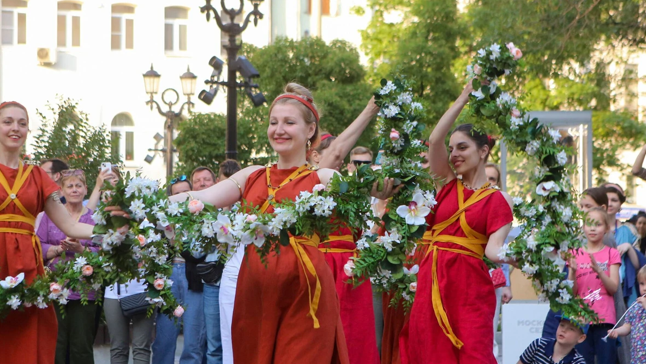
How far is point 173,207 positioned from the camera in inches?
248

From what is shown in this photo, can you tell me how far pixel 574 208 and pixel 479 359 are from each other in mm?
1166

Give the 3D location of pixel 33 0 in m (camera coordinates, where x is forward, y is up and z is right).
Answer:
(42.68, 6.46, -10.36)

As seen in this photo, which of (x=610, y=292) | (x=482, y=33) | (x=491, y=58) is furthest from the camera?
(x=482, y=33)

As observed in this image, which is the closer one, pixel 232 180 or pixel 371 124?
pixel 232 180

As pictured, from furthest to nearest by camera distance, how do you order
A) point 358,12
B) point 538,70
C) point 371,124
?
point 358,12, point 371,124, point 538,70

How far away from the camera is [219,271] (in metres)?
11.7

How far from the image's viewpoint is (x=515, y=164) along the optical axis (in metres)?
17.8

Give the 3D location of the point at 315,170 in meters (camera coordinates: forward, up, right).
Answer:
(6.65, 0.06, -0.04)

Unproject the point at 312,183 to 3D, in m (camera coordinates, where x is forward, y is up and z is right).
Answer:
(6.50, -0.01, -0.05)

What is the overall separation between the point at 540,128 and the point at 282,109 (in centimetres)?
210

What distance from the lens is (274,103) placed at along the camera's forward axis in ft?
22.1

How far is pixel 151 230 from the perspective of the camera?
6500 mm

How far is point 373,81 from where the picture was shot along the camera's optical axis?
126 feet

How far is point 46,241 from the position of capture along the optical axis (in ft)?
37.6

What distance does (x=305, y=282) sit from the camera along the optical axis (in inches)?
248

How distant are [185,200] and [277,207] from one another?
1.80 ft

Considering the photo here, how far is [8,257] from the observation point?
738 cm

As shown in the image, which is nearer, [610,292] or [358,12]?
[610,292]

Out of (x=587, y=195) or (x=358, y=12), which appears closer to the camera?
(x=587, y=195)

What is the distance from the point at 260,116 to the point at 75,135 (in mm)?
11123

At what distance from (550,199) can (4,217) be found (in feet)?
11.3

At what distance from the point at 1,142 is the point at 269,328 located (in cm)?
239
